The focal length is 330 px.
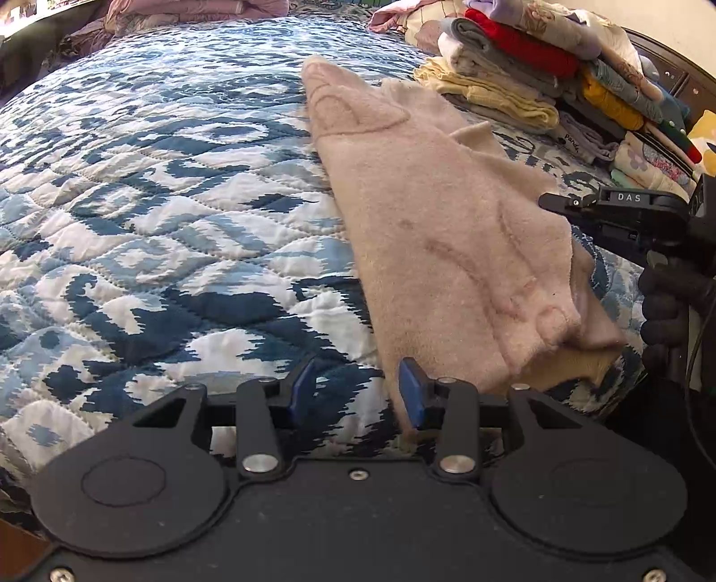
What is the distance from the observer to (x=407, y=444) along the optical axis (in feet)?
0.530

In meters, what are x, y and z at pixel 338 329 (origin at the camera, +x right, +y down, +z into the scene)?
(-0.011, 0.022, 0.182)

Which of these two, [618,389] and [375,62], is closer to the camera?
[618,389]

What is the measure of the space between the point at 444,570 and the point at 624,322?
340mm

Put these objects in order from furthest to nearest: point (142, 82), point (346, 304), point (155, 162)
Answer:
point (142, 82), point (155, 162), point (346, 304)

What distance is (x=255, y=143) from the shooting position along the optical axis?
27.2 cm

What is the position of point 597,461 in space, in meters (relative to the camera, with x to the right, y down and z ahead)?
(0.051, 0.037, 0.051)

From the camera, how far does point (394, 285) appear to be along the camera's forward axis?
0.611 feet

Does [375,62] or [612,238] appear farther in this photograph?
[375,62]

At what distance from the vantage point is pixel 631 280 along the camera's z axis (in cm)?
30.5

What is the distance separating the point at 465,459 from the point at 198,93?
466 millimetres

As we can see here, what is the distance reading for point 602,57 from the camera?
37.5 centimetres

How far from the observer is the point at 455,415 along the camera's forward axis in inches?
3.11

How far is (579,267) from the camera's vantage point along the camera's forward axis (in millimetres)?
234

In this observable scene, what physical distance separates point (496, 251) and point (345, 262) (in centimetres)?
10.1

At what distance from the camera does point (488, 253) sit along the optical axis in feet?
0.682

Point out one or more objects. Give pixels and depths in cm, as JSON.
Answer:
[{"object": "beige fleece garment", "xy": [439, 233], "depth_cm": 20.9}, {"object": "blue-and-white quilt", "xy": [157, 224], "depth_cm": 19.3}]

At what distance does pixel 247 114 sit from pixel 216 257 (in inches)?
8.45
